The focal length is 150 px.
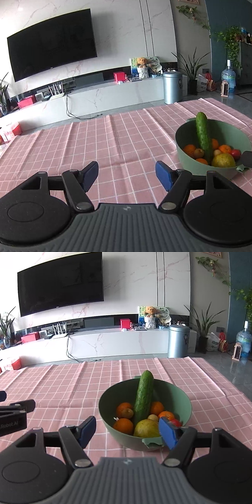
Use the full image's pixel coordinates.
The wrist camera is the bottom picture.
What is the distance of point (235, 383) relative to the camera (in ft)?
4.07

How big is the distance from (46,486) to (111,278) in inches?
80.68

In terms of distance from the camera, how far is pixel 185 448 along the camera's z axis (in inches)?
2.56

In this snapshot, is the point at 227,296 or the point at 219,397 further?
the point at 227,296

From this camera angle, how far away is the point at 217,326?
2.00m

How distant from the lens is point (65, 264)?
1.37 meters

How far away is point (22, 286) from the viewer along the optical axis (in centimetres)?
140.6

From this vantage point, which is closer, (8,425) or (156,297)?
(8,425)

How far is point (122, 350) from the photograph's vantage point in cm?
184.4

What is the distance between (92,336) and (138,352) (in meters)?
0.60

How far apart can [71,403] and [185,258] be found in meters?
2.26

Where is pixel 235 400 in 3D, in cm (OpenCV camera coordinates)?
(35.9, 7.1, 40.1)

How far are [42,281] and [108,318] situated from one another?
1.07m

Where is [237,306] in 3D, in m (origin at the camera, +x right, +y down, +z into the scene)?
(1.863, -1.223, 1.815)

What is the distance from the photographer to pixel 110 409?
346 mm

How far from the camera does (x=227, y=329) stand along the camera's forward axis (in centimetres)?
201.6

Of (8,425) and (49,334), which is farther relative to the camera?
(49,334)
